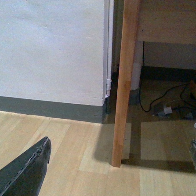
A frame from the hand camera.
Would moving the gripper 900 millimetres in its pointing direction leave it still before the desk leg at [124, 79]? No
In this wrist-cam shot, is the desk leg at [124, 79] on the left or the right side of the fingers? Right
